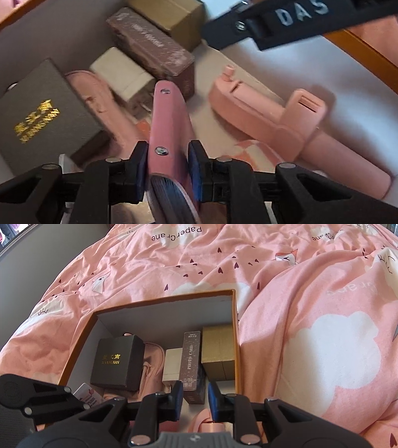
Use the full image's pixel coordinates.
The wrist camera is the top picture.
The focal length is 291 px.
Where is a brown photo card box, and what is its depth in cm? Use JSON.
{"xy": [154, 49], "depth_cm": 23.3}
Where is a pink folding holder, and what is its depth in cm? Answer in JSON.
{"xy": [279, 126], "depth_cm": 20.6}
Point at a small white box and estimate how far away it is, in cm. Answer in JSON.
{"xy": [123, 72], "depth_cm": 25.4}
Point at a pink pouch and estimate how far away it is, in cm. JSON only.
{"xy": [92, 91], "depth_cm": 24.0}
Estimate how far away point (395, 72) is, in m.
0.132
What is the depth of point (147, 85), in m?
0.245
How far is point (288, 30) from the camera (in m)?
0.109
